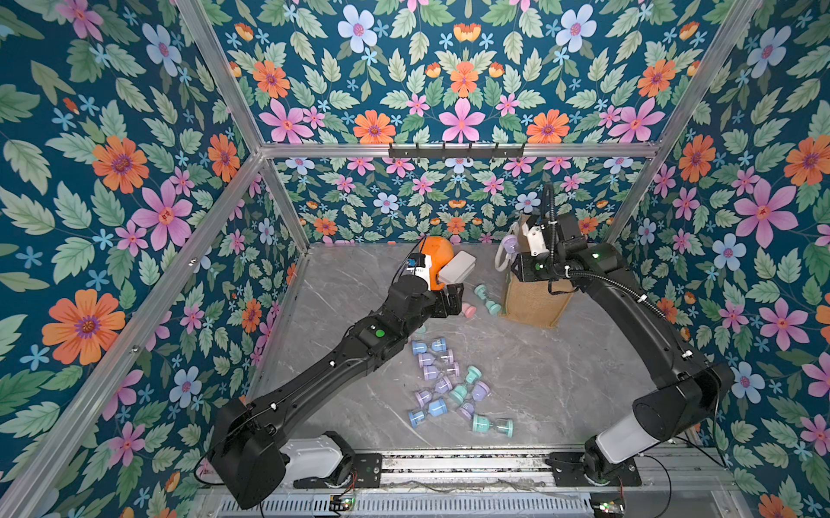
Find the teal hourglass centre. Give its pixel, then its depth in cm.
(474, 373), 88.3 cm
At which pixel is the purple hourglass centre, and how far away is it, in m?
(423, 396), 0.832 m
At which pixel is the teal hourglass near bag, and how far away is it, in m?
(480, 289), 1.050 m
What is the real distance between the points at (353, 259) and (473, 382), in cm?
63.3
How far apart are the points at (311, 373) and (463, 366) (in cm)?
52.8
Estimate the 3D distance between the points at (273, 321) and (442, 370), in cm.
60.5
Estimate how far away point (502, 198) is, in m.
1.104
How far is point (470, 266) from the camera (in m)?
1.111
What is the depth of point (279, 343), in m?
0.994
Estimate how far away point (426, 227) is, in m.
1.205
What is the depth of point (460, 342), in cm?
97.2
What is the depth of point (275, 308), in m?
1.080
